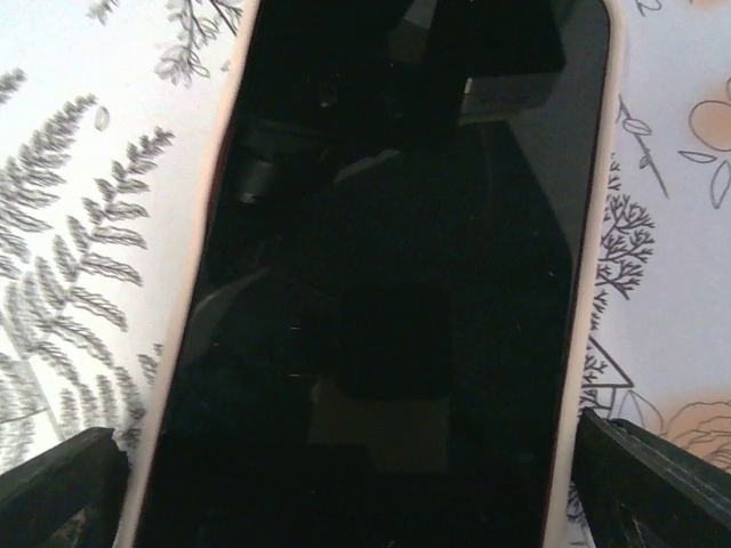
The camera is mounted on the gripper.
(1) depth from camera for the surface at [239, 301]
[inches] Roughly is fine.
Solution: I'd say 4 in.
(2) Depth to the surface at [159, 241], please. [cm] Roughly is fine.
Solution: Around 10 cm.
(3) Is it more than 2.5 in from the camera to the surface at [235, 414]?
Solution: Yes
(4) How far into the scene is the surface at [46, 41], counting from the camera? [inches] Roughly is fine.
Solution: Around 4 in.
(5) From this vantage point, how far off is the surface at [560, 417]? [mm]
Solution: Maybe 95 mm.
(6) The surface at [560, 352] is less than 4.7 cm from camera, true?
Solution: No
